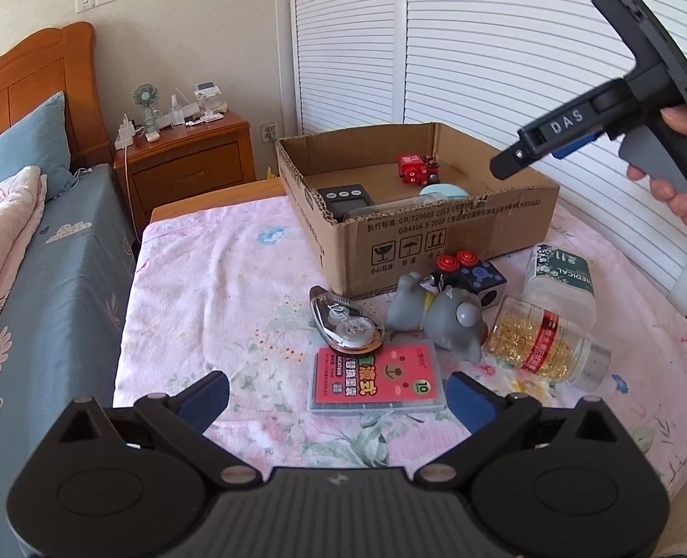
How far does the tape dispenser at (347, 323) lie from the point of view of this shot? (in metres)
0.235 m
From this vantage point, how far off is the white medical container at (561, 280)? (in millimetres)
234 mm
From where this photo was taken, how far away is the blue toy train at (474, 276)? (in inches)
10.3 in
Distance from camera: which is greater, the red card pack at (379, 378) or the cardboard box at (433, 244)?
The cardboard box
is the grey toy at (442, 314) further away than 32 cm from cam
No
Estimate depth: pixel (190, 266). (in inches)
12.9 in
